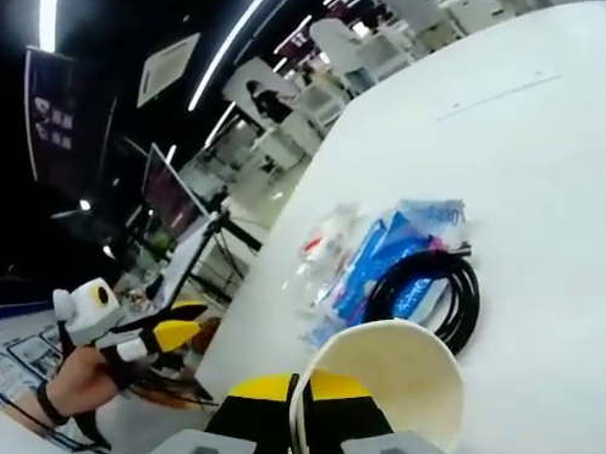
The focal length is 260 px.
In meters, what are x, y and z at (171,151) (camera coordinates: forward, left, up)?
(4.766, 2.719, 1.627)

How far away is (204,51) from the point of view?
342.0 centimetres

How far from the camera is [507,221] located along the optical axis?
199mm

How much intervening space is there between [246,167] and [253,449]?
515.5cm

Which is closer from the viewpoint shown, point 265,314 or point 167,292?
point 265,314

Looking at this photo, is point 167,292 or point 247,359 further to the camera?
point 167,292

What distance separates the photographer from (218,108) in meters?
4.836

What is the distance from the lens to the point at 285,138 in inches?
157.20

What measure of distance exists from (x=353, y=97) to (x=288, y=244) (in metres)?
2.928

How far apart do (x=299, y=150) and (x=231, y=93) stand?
2167 millimetres

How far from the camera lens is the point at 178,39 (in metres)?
2.170

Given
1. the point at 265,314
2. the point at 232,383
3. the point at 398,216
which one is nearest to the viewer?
the point at 398,216

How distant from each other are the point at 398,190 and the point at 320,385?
348 mm

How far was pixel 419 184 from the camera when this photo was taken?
34.8 centimetres

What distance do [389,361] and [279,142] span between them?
4.144 m

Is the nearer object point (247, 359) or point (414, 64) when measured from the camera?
point (247, 359)

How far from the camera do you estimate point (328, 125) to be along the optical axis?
121.46 inches

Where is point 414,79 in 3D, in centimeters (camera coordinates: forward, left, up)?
(66.9, -35.4, 47.2)

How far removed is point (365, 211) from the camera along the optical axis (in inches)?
16.24

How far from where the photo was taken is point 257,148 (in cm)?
435.2

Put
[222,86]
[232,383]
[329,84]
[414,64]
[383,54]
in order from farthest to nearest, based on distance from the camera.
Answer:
1. [222,86]
2. [329,84]
3. [383,54]
4. [414,64]
5. [232,383]

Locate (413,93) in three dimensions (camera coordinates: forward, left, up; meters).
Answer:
(0.602, -0.306, 0.375)

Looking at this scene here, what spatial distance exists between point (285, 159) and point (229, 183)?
62.93 inches
